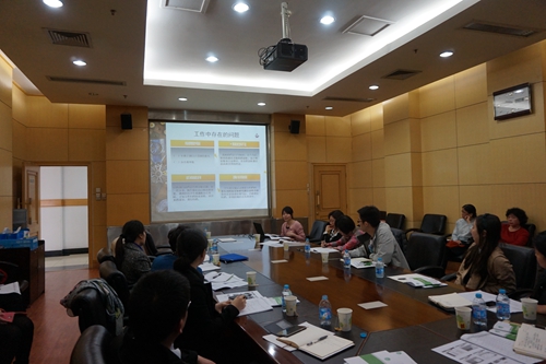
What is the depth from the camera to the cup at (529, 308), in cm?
193.4
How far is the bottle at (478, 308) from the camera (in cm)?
189.9
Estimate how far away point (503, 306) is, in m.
1.917
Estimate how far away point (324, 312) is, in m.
1.933
